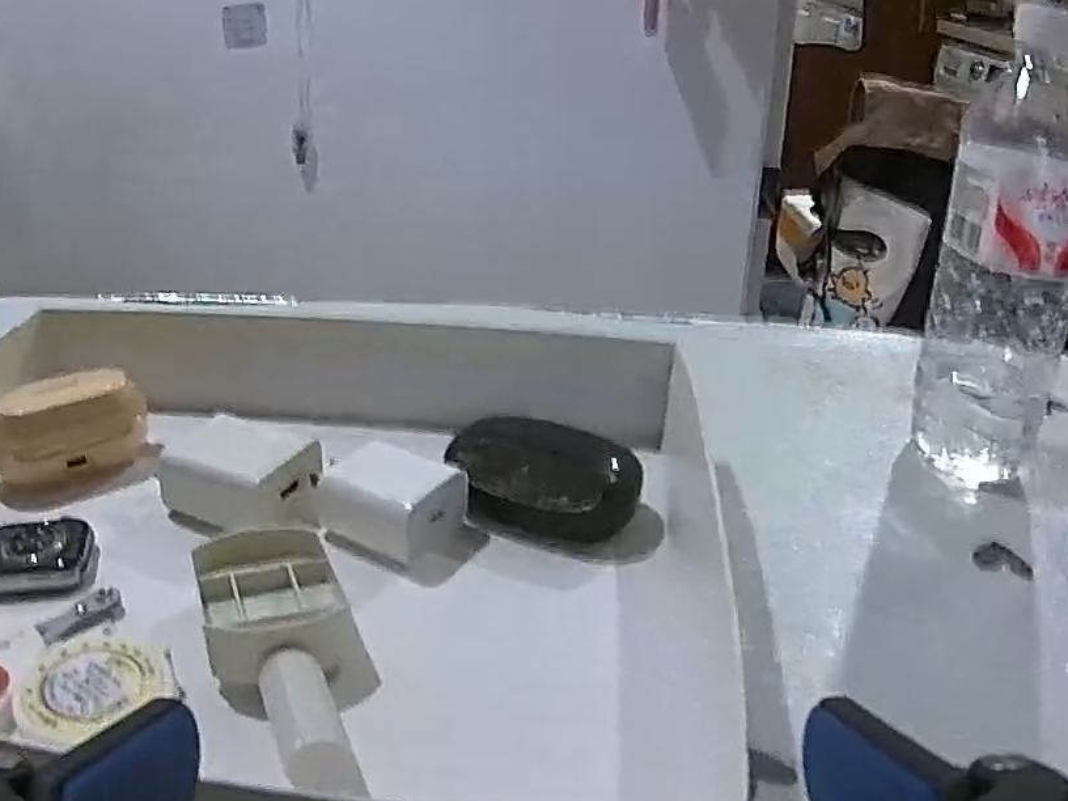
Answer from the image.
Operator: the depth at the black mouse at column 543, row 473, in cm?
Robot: Around 35.8cm.
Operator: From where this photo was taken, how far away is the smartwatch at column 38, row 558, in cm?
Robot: Around 31.6cm.
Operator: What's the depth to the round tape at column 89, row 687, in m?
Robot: Around 0.257m.
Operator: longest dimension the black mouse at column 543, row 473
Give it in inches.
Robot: Around 3.0in.
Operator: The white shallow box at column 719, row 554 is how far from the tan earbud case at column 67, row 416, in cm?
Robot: Around 26.2cm.
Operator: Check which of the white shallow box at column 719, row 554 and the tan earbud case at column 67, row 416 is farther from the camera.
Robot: The tan earbud case.
